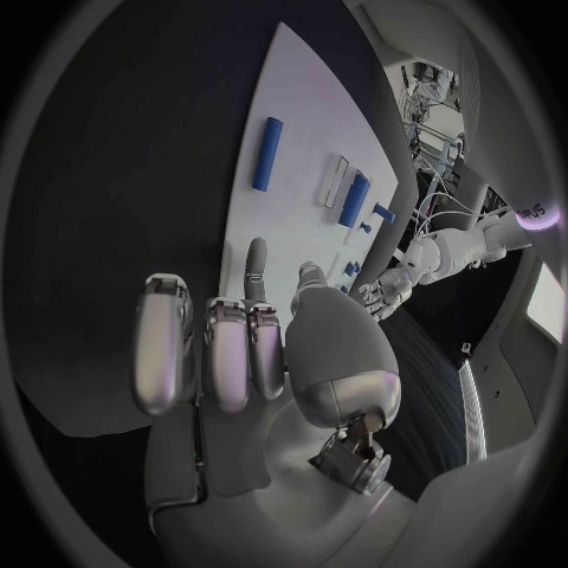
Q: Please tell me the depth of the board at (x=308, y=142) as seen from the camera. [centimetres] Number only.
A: 14.0
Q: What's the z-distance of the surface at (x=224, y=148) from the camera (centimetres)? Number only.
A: 10.4
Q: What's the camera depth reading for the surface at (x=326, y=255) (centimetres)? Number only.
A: 26.0
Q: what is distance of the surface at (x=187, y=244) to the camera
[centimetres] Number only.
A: 12.5
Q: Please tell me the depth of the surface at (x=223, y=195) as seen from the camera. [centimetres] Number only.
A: 12.4
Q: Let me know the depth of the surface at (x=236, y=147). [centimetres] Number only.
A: 10.9
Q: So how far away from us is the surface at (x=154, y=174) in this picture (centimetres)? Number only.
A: 8.2
